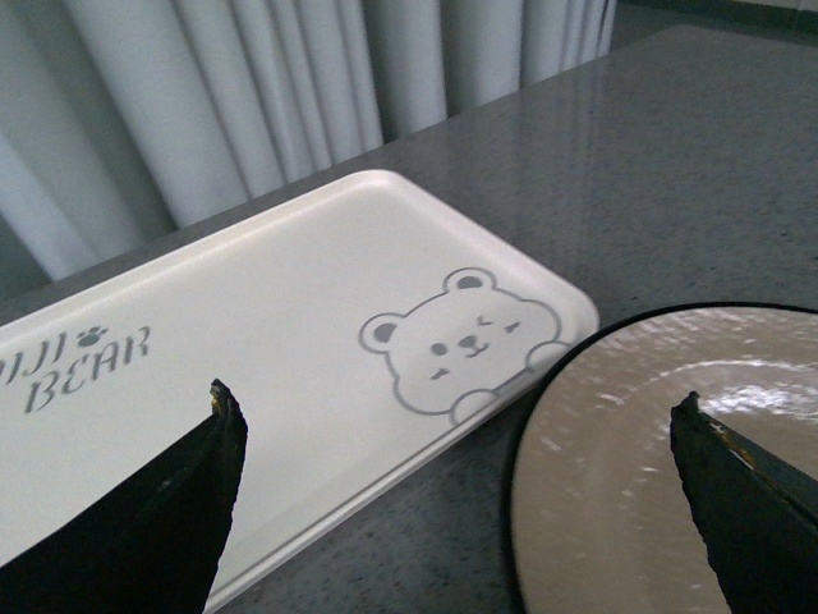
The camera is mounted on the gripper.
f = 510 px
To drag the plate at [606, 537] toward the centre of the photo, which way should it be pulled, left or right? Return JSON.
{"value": "left"}
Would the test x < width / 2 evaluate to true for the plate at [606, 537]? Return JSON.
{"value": "no"}
